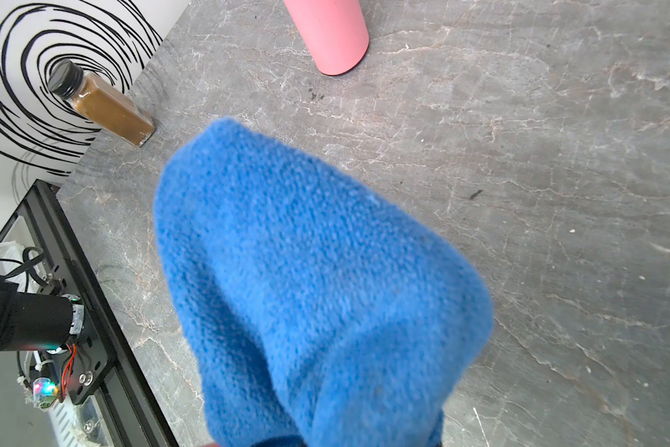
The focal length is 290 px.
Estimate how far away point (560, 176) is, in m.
0.223
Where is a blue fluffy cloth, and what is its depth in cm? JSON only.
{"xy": [332, 306], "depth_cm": 6.1}
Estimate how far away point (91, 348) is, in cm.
35.6
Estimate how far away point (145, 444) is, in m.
0.306
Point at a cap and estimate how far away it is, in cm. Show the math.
Position in the image: (67, 75)
Endpoints: (56, 94), (74, 64)
Size in the image = √((74 - 56)² + (94 - 64)²) = 35 px
True size ≈ 4.0 cm
Distance from the camera = focal length × true size / size in the image = 290 × 4.0 / 35 = 33.1 cm
